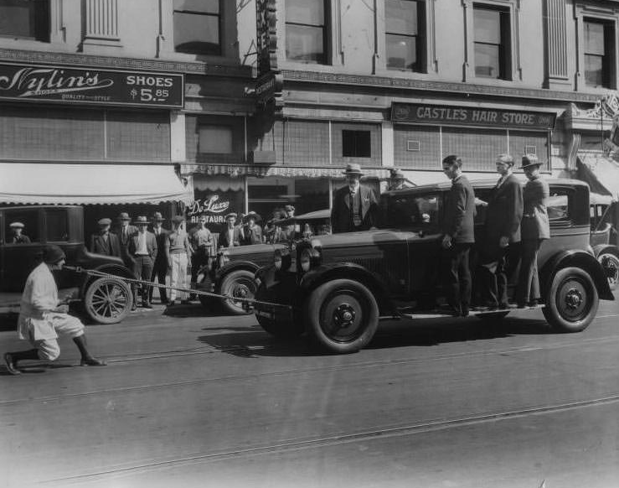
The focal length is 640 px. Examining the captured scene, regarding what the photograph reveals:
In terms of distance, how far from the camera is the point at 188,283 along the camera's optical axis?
506 inches

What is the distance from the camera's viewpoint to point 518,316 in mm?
9718

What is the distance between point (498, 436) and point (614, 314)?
6.83 metres

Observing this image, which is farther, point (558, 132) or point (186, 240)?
point (558, 132)

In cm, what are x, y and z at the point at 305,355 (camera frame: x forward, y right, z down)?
(695, -5, 120)

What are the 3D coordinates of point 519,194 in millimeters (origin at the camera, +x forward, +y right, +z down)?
(7577, 2474, -577)

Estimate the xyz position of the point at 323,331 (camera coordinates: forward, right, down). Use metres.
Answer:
(6.85, 0.15, 0.93)

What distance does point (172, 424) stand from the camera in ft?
14.8

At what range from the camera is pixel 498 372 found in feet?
19.7

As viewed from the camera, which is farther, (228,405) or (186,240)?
(186,240)

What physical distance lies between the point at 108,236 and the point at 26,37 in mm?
5516

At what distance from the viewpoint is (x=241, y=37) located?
51.6 ft

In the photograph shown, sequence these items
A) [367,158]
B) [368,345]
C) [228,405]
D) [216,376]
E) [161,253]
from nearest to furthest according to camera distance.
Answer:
[228,405] → [216,376] → [368,345] → [161,253] → [367,158]

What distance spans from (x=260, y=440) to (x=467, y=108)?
47.2 ft

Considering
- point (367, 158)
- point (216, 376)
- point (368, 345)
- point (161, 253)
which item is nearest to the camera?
point (216, 376)

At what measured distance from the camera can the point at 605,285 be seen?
26.9ft

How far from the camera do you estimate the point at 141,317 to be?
35.8 ft

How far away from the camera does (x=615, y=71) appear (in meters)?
19.1

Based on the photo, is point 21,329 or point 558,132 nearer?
point 21,329

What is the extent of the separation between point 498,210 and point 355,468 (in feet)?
15.5

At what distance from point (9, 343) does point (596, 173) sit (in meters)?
16.1

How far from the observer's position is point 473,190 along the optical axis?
7.66 meters

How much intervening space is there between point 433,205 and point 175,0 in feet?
33.9
